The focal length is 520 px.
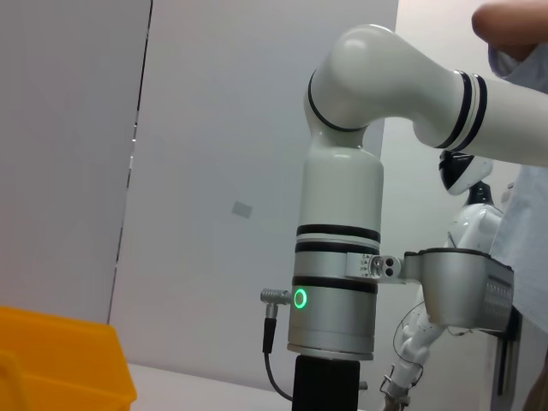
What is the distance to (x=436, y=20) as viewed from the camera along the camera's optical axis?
2.54 meters

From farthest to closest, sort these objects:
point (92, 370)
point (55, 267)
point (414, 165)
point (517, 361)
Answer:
point (414, 165)
point (517, 361)
point (55, 267)
point (92, 370)

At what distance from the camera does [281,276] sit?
31.78 inches

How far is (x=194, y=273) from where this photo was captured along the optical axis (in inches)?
32.76

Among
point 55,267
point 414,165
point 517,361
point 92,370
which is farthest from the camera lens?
point 414,165

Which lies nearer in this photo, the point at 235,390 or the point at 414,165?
the point at 235,390

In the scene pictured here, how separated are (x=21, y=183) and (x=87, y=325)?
10.63 inches

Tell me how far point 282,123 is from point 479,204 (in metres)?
1.36

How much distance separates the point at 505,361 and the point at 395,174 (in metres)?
0.97

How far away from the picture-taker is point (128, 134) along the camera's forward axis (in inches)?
33.89

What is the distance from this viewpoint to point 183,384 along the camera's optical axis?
0.75m

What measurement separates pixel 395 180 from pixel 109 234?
1860 millimetres

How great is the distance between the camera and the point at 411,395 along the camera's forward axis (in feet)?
7.95

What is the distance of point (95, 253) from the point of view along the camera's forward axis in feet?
2.65

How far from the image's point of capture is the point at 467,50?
2.50m

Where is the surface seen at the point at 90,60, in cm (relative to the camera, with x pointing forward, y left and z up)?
(76.3, 25.8, 21.4)

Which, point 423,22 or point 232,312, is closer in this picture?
point 232,312

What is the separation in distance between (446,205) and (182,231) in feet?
6.09

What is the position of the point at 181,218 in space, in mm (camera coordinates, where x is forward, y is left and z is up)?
(844, 141, -18)

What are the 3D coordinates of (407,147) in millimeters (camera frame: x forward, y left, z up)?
(2482, -657, 286)

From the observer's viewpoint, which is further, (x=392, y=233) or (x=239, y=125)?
(x=392, y=233)

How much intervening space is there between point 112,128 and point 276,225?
0.977 feet

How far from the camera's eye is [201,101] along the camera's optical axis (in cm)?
85.5
